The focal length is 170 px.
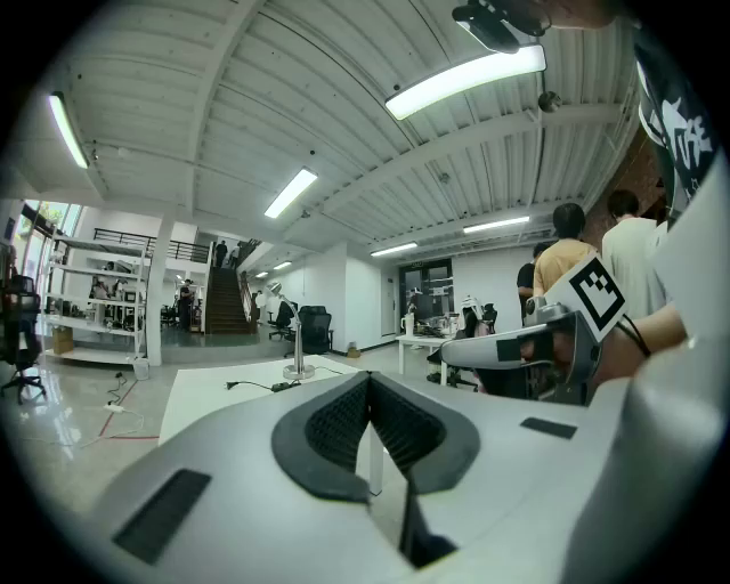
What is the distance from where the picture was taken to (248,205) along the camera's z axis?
2.636 meters

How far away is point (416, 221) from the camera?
11.426ft

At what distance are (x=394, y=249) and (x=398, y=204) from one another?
109.9 centimetres

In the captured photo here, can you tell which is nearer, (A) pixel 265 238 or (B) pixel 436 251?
(A) pixel 265 238

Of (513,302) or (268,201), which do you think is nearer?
(268,201)

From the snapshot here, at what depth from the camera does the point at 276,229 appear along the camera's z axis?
3.658 m

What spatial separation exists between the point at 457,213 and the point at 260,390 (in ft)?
12.710

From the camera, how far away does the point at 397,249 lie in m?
3.771

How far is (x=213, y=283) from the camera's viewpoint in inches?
182.05

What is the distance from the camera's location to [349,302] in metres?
4.126

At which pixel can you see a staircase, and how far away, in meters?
[228, 302], 4.880 meters

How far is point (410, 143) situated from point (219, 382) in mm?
2618

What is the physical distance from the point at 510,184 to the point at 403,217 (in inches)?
80.08

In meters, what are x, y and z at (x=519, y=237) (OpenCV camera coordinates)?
(3.614, -1.237, 3.225)

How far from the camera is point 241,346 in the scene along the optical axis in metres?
3.169

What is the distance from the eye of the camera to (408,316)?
2049 millimetres

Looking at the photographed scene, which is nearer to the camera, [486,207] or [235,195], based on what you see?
[235,195]

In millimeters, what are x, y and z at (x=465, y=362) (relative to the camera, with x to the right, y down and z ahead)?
(99, 73, 153)
